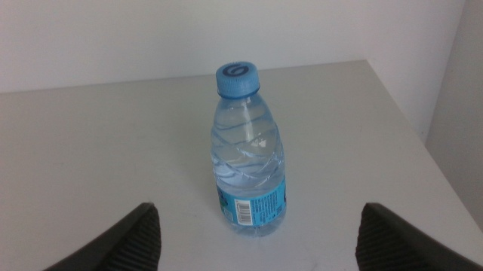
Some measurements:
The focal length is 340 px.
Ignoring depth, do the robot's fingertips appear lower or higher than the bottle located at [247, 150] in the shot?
Lower.
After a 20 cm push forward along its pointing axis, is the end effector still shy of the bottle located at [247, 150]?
No.
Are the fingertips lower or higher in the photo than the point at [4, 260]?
Higher.
